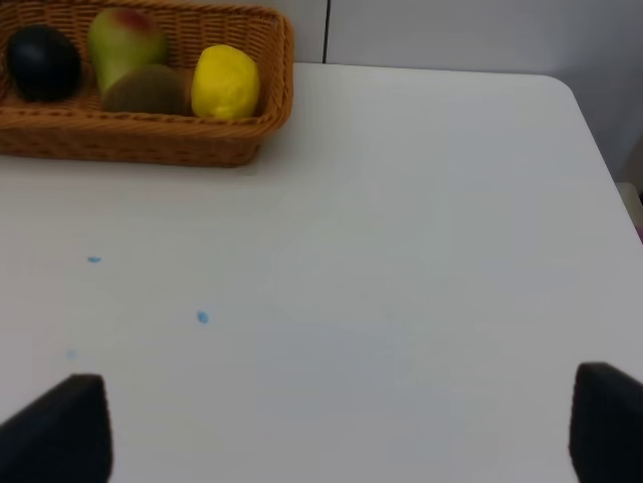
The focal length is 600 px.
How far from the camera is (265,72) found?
57.9 cm

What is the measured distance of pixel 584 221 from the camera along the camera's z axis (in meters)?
0.537

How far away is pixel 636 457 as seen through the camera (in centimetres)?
9.7

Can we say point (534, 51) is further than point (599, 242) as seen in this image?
Yes

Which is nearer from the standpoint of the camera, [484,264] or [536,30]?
[484,264]

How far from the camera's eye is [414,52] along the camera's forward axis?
2.174 ft

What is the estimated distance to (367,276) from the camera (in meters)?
0.478

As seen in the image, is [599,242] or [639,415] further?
[599,242]

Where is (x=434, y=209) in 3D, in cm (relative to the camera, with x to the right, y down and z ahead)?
(10.1, -3.2, 53.4)

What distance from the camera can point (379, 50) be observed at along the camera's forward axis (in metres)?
0.660

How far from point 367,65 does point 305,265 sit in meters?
0.297

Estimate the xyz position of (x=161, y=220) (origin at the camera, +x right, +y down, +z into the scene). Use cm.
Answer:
(-13.1, -2.0, 50.1)

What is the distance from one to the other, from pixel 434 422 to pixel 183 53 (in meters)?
0.444

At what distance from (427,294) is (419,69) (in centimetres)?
31.7

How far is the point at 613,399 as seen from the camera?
0.102 m

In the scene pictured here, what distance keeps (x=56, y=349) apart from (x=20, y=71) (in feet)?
0.874

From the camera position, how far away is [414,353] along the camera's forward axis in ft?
1.422
